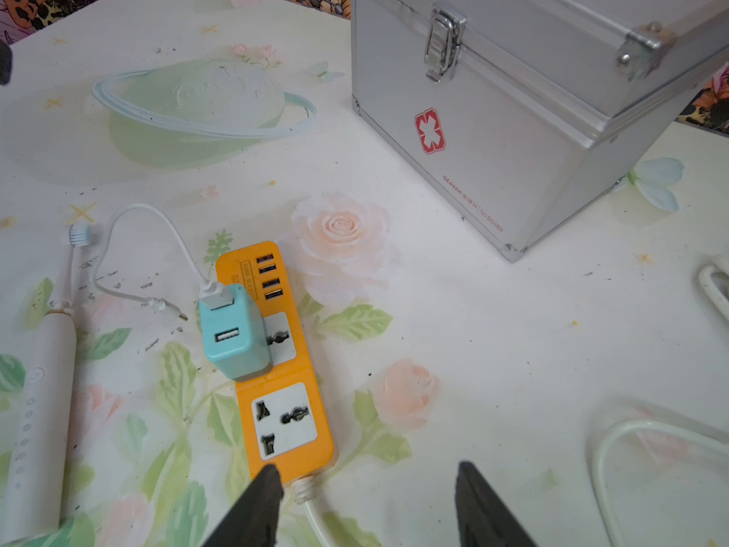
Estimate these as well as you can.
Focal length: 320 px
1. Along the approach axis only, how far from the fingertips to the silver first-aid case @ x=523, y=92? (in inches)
around 6.8 in
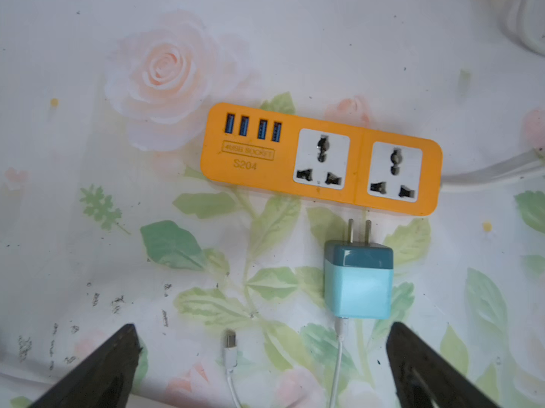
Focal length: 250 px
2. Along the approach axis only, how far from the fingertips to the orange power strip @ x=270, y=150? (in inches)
around 4.0 in
